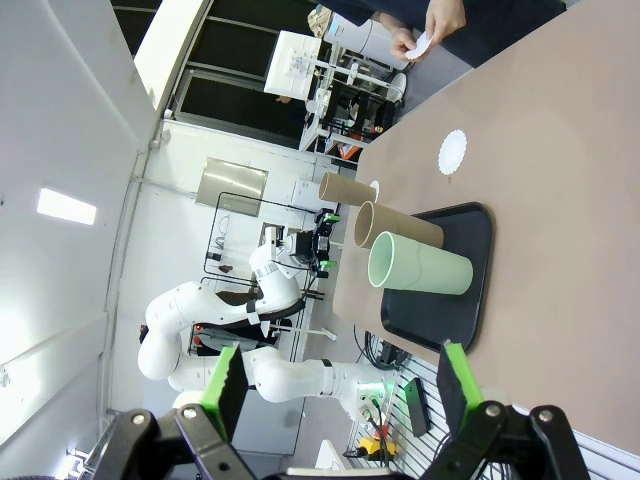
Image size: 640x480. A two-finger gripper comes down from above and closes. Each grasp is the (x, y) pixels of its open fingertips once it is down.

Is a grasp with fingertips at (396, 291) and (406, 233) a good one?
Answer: Yes

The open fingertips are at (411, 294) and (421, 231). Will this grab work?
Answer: No

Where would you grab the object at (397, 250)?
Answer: [[394, 291], [403, 233]]

